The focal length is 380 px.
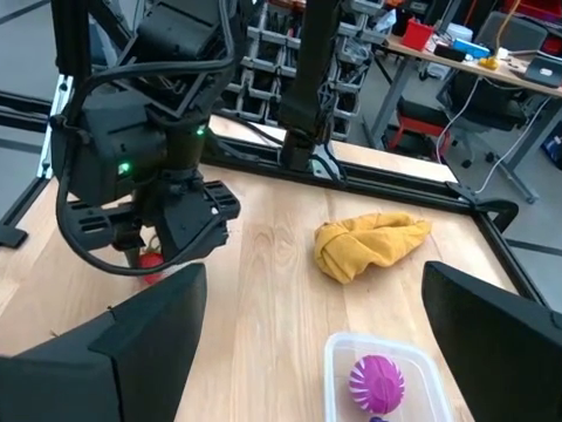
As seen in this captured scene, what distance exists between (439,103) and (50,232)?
293.3 cm

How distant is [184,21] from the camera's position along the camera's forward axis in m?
0.278

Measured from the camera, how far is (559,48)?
3.521m

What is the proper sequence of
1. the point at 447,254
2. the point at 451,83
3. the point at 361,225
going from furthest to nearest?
the point at 451,83, the point at 447,254, the point at 361,225

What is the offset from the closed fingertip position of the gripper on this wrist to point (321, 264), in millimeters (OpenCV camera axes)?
(45, 53, 405)

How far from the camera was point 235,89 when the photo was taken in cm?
223.0

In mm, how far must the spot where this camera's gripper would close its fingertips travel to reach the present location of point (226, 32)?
231

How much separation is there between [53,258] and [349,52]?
6.454 ft

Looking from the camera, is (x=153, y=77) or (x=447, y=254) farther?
(x=447, y=254)

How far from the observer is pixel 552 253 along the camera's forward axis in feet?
7.729

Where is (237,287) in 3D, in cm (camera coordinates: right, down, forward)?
(-5.4, 9.4, 46.7)

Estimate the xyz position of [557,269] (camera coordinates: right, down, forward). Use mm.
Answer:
(1644, 344, 2253)

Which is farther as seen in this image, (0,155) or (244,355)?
(0,155)

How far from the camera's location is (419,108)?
2.696 m

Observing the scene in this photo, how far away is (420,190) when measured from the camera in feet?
2.463

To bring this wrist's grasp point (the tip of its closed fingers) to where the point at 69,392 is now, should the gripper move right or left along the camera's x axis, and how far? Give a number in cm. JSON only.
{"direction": "left", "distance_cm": 3.6}

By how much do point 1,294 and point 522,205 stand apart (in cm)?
311.2

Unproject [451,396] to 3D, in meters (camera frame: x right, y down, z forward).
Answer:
(0.192, 0.209, 0.427)

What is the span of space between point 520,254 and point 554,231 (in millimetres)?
551

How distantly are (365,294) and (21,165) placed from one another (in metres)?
1.809

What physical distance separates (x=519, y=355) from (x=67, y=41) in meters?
0.609

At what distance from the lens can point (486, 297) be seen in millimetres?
80

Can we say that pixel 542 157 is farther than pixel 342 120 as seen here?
Yes

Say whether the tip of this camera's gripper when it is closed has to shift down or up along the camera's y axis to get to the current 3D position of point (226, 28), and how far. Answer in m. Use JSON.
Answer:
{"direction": "up", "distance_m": 0.152}

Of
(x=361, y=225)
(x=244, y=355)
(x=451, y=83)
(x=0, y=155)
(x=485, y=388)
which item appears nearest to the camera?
(x=485, y=388)

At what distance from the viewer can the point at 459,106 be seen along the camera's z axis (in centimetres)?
259.4

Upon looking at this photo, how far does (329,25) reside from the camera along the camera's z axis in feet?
1.608
